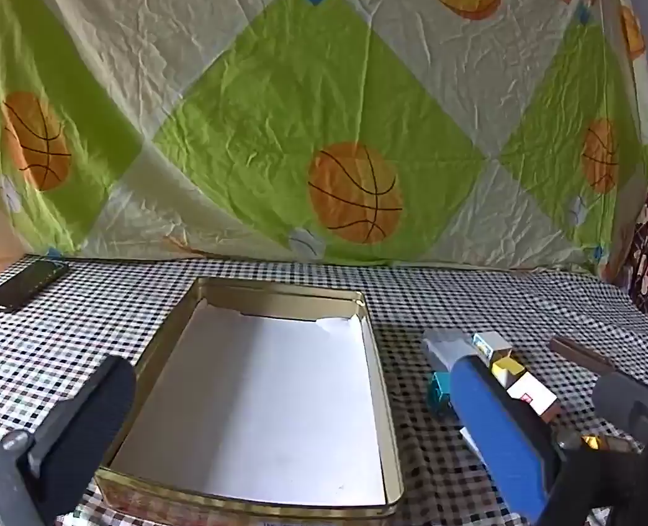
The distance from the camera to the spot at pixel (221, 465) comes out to nine inches.
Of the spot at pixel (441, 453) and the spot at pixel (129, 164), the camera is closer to the spot at pixel (441, 453).
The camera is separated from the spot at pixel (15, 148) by seventeen inches.
